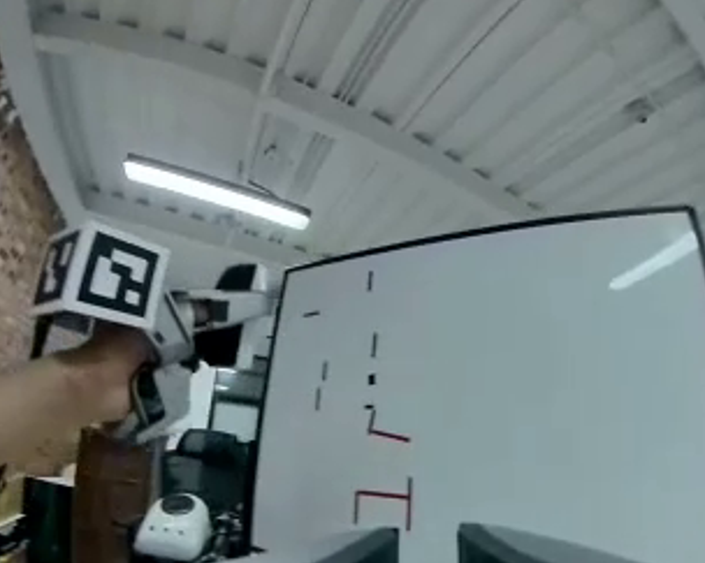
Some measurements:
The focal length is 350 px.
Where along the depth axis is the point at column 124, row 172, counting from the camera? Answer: approx. 106.8 inches
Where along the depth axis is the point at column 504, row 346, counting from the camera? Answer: approx. 27.6 inches
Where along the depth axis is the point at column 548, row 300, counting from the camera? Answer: approx. 27.2 inches
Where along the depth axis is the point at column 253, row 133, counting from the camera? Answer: approx. 78.1 inches
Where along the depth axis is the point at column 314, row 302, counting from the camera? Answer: approx. 43.2 inches
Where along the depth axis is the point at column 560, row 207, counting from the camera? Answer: approx. 91.6 inches
